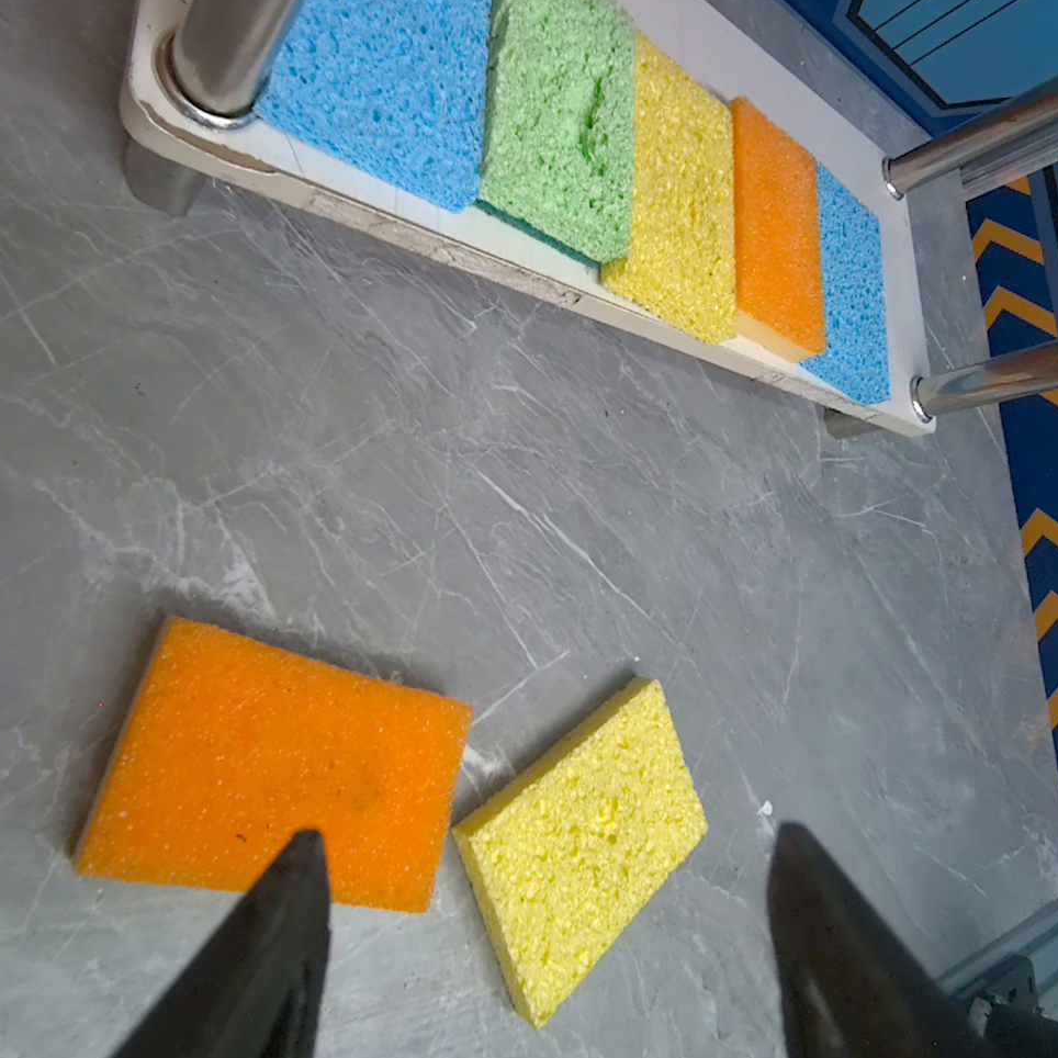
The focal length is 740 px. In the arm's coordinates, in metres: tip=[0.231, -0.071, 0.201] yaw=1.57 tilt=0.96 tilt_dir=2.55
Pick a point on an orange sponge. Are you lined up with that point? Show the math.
Orange sponge: at (268, 745)
Going straight down, the gripper lands at: (182, 765)
Gap right in the picture ≈ 0.025 m
Gap up in the picture ≈ 0.003 m
Picture right, in the arm's axes = (cos(yaw), sin(yaw)) = (cos(1.57), sin(1.57)) = (0.001, 1.000)
Picture up, in the arm's axes = (-sin(yaw), cos(yaw)) = (-1.000, 0.001)
Move = gap right × picture right + gap up × picture up = 0.025 × (0.001, 1.000) + 0.003 × (-1.000, 0.001) = (-0.003, 0.025) m
New position = tip + move = (0.231, -0.071) + (-0.003, 0.025) = (0.228, -0.046) m
Distance to move = √((-0.003)² + 0.025²) = 0.025 m
Lined up (within 0.02 m)? 0.025 ≥ 0.02, so no
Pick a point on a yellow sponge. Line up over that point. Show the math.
Yellow sponge: at (575, 841)
Going straight down, the gripper lands at: (182, 765)
Gap right in the picture ≈ 0.161 m
Gap up in the picture ≈ -0.040 m
Picture right, in the arm's axes = (cos(yaw), sin(yaw)) = (cos(1.57), sin(1.57)) = (0.001, 1.000)
Picture up, in the arm's axes = (-sin(yaw), cos(yaw)) = (-1.000, 0.001)
Move = gap right × picture right + gap up × picture up = 0.161 × (0.001, 1.000) + (-0.040) × (-1.000, 0.001) = (0.040, 0.161) m
New position = tip + move = (0.231, -0.071) + (0.040, 0.161) = (0.271, 0.090) m
Distance to move = √(0.040² + 0.161²) = 0.166 m
Lined up before the move (within 0.02 m)? 0.166 ≥ 0.02, so no
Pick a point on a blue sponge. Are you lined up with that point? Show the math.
Blue sponge: at (378, 68)
Going straight down, the gripper lands at: (182, 765)
Gap right in the picture ≈ 0.018 m
Gap up in the picture ≈ 0.203 m
Picture right, in the arm's axes = (cos(yaw), sin(yaw)) = (cos(1.57), sin(1.57)) = (0.001, 1.000)
Picture up, in the arm's axes = (-sin(yaw), cos(yaw)) = (-1.000, 0.001)
Move = gap right × picture right + gap up × picture up = 0.018 × (0.001, 1.000) + 0.203 × (-1.000, 0.001) = (-0.203, 0.018) m
New position = tip + move = (0.231, -0.071) + (-0.203, 0.018) = (0.028, -0.053) m
Distance to move = √((-0.203)² + 0.018²) = 0.204 m
Lined up (within 0.02 m)? 0.204 ≥ 0.02, so no
